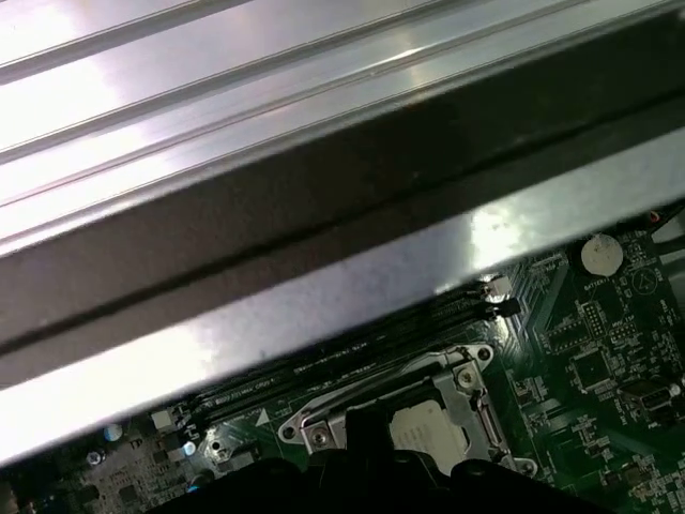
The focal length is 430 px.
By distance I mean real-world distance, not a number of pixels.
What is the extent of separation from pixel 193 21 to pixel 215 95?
0.04 metres

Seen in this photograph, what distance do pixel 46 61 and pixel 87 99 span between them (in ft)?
0.09

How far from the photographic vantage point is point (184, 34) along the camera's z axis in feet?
0.68

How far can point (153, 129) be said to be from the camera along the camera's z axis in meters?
0.20

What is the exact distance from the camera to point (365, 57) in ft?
0.69

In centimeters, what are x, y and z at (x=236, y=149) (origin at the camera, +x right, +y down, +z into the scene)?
(-5.2, -5.6, 20.8)

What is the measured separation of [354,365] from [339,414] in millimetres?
22

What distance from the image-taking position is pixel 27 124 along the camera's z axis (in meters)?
0.20

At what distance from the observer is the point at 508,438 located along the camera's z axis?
194mm

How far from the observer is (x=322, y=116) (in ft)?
0.69

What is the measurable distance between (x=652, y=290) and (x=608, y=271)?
29mm

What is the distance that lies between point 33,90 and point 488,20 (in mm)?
227

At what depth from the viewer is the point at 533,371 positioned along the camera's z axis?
0.641 feet

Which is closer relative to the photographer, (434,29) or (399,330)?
(399,330)

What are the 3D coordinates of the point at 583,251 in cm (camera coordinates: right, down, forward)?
(11.1, -0.5, 19.2)

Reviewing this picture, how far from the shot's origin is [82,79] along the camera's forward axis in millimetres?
202

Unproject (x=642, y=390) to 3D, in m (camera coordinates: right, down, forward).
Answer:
(0.137, 0.058, 0.190)

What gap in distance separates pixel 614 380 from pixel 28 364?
22.8 centimetres

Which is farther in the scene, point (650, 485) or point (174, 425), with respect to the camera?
point (650, 485)

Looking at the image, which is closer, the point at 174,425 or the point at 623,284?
the point at 174,425

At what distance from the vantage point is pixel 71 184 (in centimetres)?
20.3
